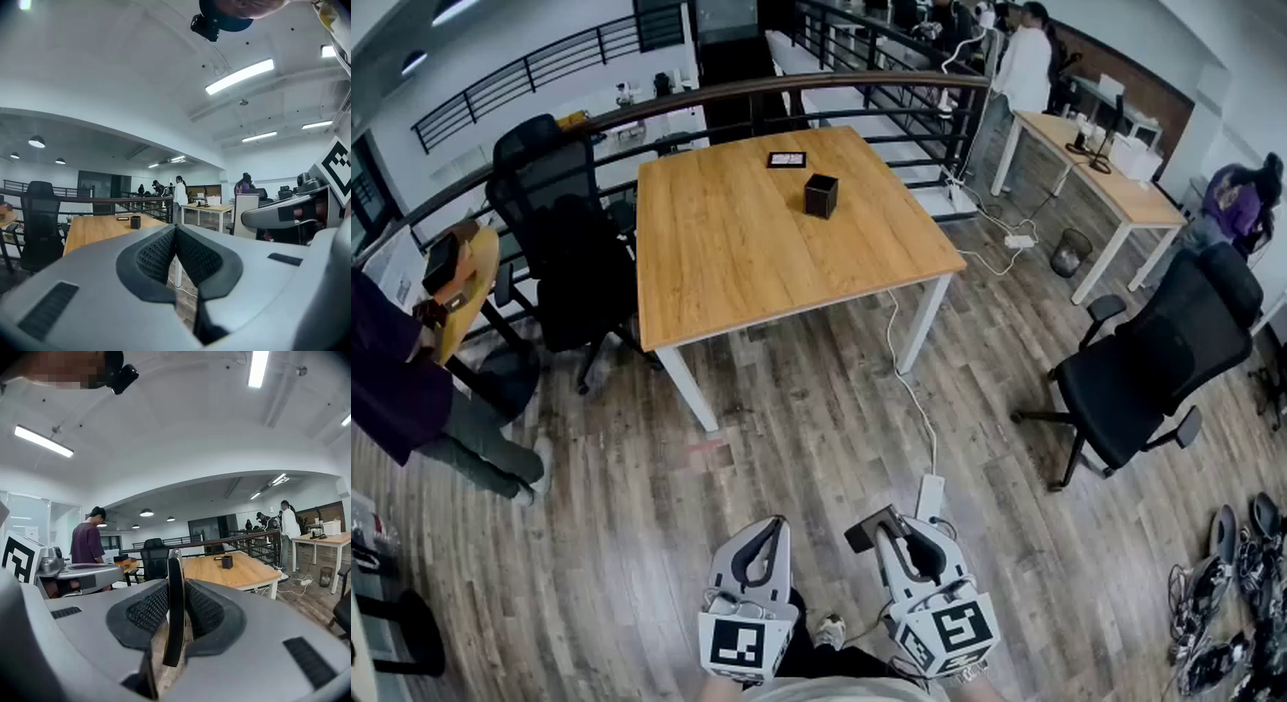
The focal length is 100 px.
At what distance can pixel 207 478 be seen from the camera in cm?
192.8

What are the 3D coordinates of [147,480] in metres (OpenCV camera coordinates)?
(-0.649, -1.038, 2.205)

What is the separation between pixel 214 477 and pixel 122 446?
8.708 ft

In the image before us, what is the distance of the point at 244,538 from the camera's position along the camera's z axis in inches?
65.60

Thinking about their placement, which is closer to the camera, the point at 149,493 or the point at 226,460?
the point at 226,460

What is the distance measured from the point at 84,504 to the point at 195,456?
11.601 feet

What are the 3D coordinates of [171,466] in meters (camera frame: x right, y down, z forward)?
(-0.085, -1.313, 2.078)

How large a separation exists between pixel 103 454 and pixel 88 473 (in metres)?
0.88

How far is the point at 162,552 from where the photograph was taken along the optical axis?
6.140 ft

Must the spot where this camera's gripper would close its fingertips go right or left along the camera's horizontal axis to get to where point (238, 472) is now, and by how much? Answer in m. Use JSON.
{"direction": "right", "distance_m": 1.243}

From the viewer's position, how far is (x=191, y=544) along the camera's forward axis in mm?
1959

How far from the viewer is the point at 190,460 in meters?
1.99

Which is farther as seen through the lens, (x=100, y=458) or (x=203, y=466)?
(x=100, y=458)

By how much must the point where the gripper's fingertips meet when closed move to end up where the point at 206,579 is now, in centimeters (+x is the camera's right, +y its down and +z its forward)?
(30.0, 45.6, 81.3)

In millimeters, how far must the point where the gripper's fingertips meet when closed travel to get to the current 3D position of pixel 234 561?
1414

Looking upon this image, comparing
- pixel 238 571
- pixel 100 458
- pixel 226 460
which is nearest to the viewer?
pixel 238 571

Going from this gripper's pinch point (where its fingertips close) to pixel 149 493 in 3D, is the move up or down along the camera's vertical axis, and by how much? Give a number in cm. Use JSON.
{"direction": "up", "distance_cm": 82.2}

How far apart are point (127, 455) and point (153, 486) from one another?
4.521ft

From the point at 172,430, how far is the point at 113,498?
91.48 inches

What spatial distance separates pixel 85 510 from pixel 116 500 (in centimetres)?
146.1

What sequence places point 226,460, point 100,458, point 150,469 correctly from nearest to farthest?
1. point 226,460
2. point 150,469
3. point 100,458

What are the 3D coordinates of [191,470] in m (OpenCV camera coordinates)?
(0.329, -1.151, 1.965)

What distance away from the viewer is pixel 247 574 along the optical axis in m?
0.80

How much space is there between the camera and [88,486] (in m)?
2.77

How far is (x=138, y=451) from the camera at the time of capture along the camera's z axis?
2.28 m

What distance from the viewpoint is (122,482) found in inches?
94.03

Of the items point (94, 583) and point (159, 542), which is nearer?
point (94, 583)
